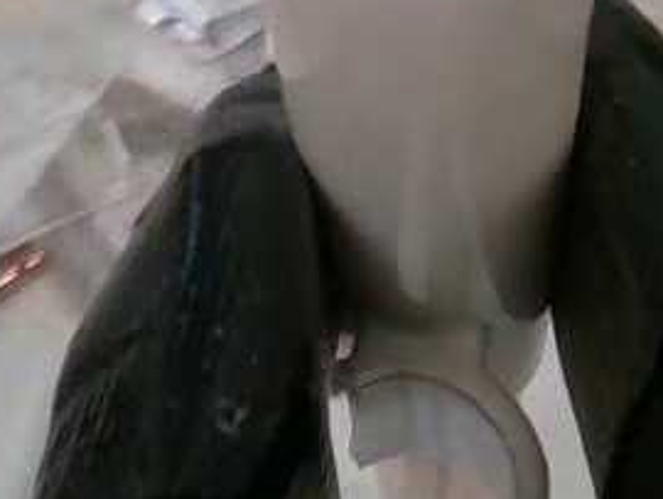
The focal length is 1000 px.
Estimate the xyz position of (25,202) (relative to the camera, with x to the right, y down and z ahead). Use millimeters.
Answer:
(-275, -43, 893)

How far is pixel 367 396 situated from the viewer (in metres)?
0.078

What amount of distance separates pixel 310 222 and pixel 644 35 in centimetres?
3.3

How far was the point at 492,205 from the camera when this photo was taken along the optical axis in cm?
6.9

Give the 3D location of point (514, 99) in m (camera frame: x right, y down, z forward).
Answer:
(0.011, -0.009, 0.062)

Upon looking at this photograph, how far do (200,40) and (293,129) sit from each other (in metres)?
0.894

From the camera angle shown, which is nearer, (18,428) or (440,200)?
(440,200)

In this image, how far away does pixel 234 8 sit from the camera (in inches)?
35.64

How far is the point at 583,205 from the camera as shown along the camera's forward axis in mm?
68

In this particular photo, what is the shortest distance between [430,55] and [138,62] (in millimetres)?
929

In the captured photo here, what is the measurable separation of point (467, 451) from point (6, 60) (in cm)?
95.7

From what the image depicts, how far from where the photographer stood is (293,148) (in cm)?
7.1

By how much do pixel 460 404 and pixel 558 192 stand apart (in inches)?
0.70

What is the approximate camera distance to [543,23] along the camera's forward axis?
59mm

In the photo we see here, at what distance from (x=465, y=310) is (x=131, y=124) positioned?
2.880 ft

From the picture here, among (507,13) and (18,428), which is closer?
(507,13)

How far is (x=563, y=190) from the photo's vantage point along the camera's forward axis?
71mm

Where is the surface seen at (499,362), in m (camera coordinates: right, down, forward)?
(0.014, 0.009, 0.084)

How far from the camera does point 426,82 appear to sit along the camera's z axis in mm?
61

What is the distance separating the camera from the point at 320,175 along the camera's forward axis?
6.9cm
